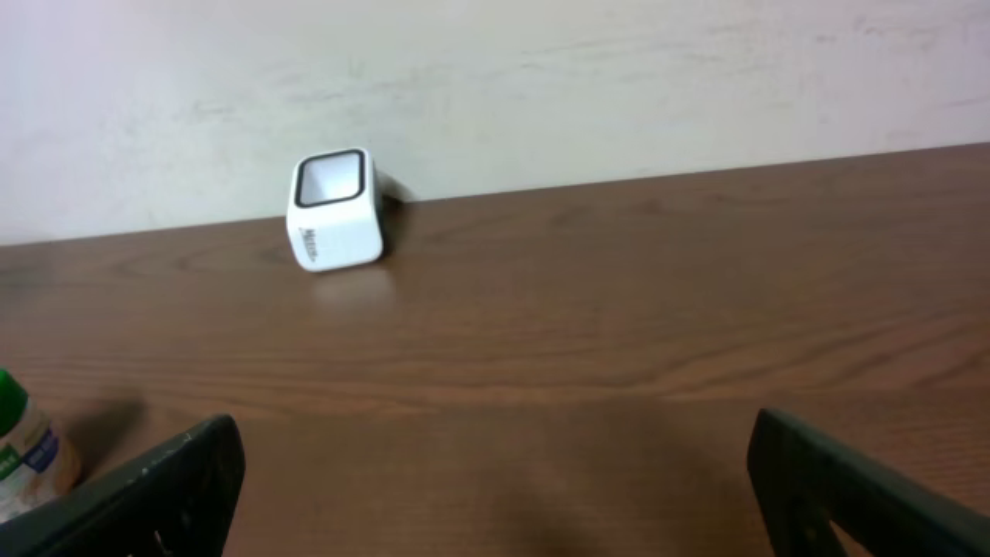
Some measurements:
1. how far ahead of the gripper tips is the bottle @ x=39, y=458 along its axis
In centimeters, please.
15.8 cm from the fingertips.
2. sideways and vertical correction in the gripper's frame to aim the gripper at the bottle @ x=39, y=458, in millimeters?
You'd move 279 mm to the left and 158 mm down.
